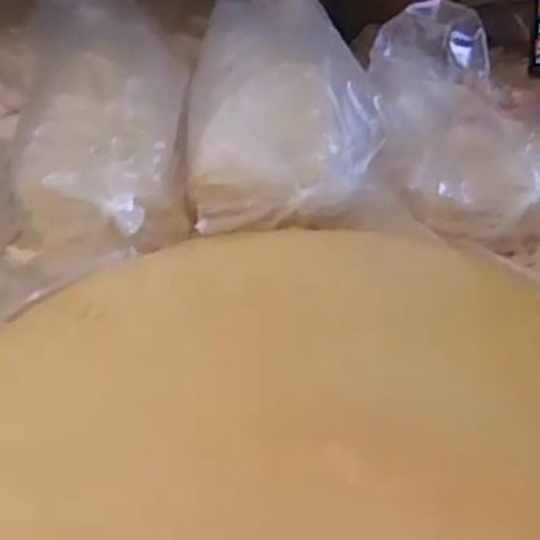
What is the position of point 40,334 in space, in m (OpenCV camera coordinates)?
(-0.178, 0.050, 0.642)

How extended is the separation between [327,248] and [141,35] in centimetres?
31.2

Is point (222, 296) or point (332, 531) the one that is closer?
point (332, 531)

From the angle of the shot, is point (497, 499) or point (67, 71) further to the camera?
point (67, 71)

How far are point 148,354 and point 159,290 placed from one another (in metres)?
0.070

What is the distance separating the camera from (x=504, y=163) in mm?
699

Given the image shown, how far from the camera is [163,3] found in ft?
3.510

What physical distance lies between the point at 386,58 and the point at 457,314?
34.8 cm

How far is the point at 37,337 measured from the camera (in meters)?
0.639

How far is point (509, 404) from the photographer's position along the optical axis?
21.55 inches

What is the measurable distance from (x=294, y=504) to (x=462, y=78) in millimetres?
532

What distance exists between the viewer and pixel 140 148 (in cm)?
70.2

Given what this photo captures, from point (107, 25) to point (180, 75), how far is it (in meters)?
0.086

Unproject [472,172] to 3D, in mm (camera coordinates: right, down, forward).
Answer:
(174, -84, 704)

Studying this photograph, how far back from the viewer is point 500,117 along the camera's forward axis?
0.738 m

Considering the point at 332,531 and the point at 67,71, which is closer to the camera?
the point at 332,531

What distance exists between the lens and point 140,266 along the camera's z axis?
0.691 m

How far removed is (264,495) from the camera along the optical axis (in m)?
0.499

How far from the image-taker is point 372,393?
0.568 metres

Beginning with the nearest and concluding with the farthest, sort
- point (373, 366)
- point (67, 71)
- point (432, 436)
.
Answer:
1. point (432, 436)
2. point (373, 366)
3. point (67, 71)

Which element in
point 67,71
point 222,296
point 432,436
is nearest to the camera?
point 432,436

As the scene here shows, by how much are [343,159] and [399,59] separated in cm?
21.0

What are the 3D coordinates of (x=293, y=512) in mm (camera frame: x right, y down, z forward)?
(14, 145, 487)
